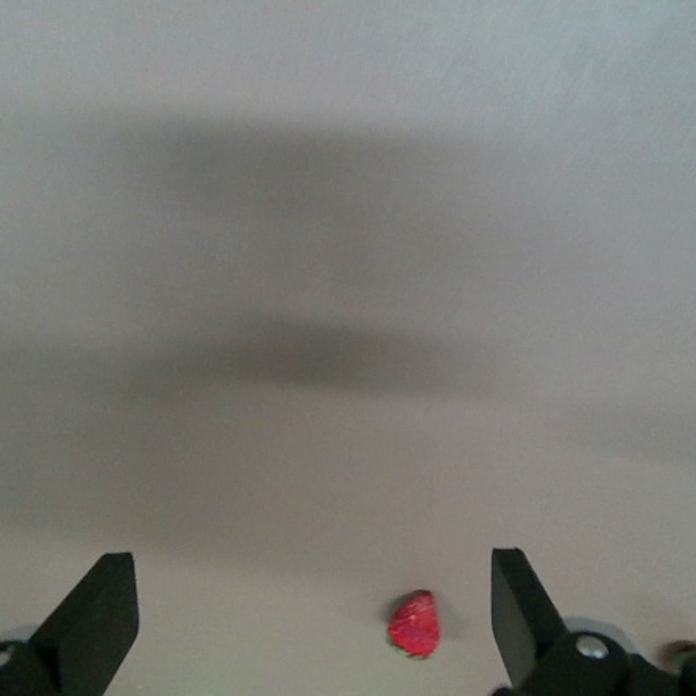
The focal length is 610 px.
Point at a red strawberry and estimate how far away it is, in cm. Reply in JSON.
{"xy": [415, 632], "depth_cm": 36.7}
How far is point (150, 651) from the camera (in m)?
0.42
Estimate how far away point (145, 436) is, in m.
0.35
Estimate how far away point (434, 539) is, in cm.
34.9
